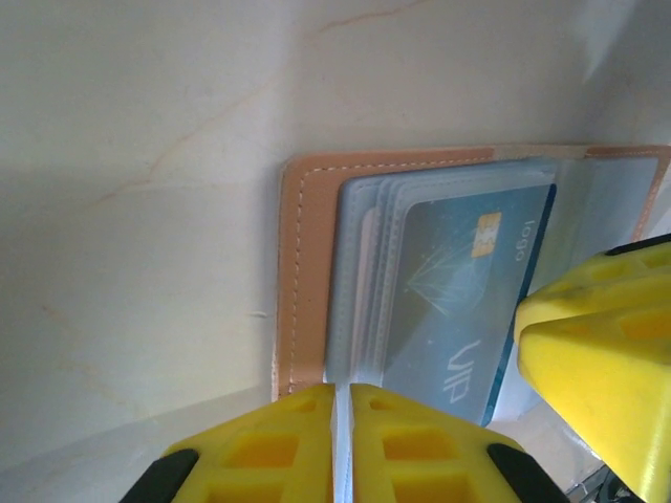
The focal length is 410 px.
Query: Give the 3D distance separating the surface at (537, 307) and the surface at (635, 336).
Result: Roughly 0.029 m in a straight line.
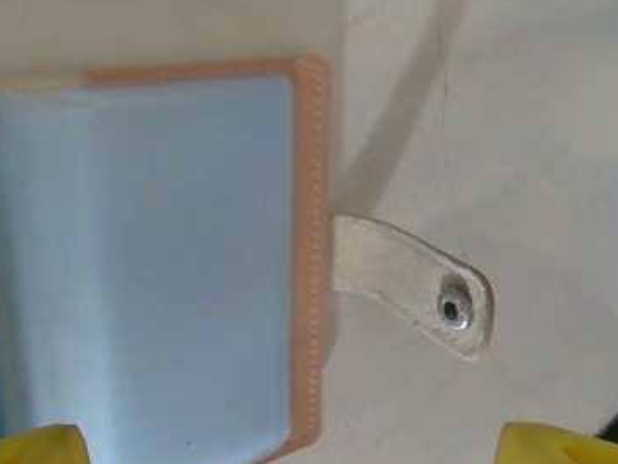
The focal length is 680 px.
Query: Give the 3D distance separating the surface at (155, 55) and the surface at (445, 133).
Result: Roughly 0.094 m in a straight line.
